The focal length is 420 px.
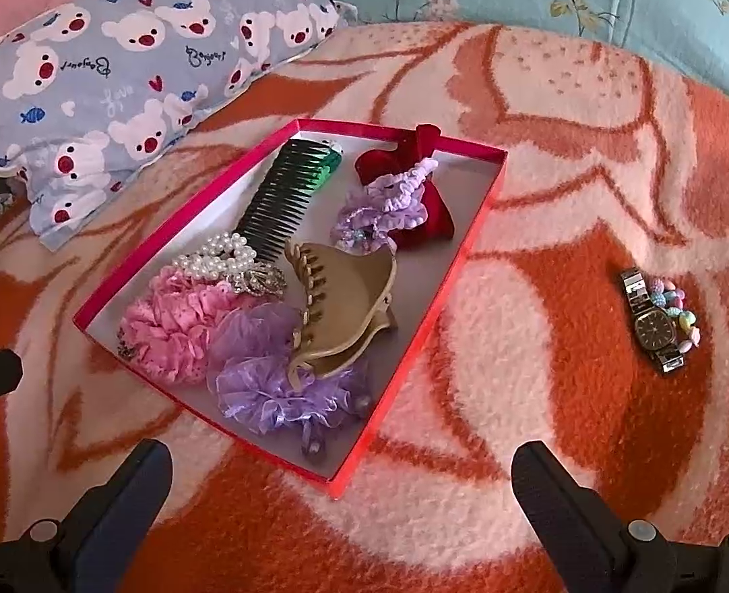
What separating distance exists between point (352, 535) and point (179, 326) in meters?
0.143

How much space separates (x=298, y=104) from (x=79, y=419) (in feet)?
1.382

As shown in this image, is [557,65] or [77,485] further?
[557,65]

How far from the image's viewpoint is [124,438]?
0.642 feet

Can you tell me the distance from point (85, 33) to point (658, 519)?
0.634m

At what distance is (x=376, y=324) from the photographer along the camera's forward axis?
20.8 cm

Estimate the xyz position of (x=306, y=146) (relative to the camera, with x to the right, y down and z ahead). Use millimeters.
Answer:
(-47, -127, 332)

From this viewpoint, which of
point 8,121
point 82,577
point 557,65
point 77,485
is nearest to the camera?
point 82,577

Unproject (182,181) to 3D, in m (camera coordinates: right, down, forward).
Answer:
(-0.185, -0.122, 0.389)

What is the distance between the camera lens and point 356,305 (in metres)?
0.199

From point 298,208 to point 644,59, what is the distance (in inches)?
17.79

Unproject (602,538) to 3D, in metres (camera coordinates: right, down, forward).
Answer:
(0.048, 0.047, 0.062)

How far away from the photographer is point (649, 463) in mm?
172

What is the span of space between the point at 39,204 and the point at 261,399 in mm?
391

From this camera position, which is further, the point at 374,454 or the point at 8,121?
the point at 8,121

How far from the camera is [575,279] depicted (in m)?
0.258

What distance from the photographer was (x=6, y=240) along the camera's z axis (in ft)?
1.245

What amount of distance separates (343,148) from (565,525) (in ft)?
1.193

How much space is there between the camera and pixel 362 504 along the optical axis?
17.4 cm

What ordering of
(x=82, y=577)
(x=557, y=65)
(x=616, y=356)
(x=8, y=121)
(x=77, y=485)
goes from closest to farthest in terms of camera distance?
(x=82, y=577) → (x=77, y=485) → (x=616, y=356) → (x=8, y=121) → (x=557, y=65)

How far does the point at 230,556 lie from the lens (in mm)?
160

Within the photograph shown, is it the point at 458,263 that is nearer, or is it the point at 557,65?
the point at 458,263

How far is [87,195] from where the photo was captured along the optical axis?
1.226 feet
